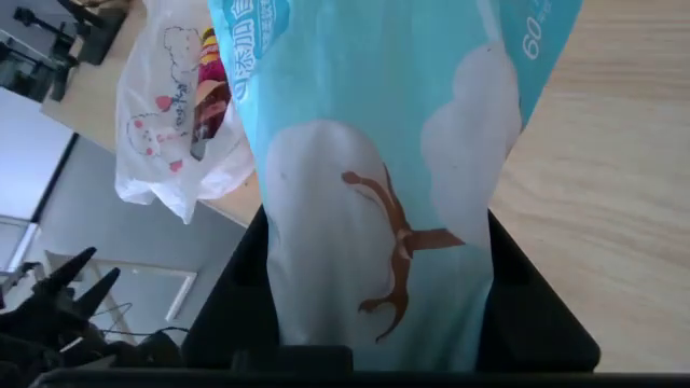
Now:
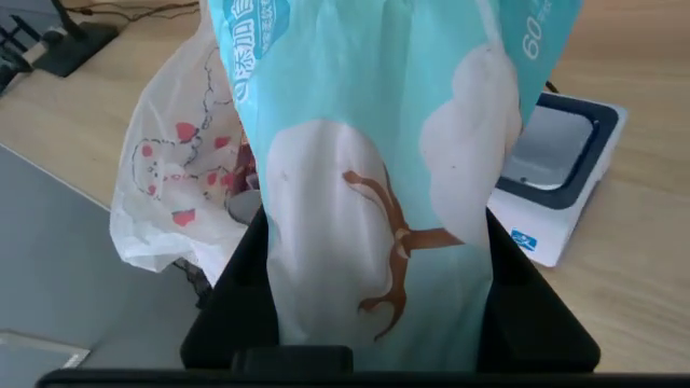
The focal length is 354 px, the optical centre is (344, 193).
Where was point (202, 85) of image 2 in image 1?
[165, 61]
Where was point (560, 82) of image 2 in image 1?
out of view
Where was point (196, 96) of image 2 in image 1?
[164, 71]
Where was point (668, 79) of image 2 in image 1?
out of view
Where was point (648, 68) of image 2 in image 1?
out of view
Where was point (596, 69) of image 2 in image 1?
out of view
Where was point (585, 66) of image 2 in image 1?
out of view
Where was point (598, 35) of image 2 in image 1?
out of view
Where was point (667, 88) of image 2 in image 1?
out of view
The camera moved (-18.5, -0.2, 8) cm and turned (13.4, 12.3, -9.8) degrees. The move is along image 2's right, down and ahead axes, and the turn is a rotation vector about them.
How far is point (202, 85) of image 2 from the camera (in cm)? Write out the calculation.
In image 1: (165, 61)
Lens distortion: small
Corrected for the turn = (165, 61) rotated by (-13.4, -12.3, 9.8) degrees = (96, 102)
Parallax in x = 96 − 202 = -106 px
Pixels from centre = 96 − 344 = -248 px
Depth = (focal length × move right − pixels from centre × move ahead) ÷ parallax = (354 × (-18.5) − (-248) × 8) ÷ (-106) = (-6549 − (-1984)) ÷ (-106) = -4565 ÷ (-106) = 43.1 cm
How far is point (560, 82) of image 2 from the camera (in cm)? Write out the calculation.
In image 1: out of view, so can't triangulate
Depth by eye ≈ 36.6 cm
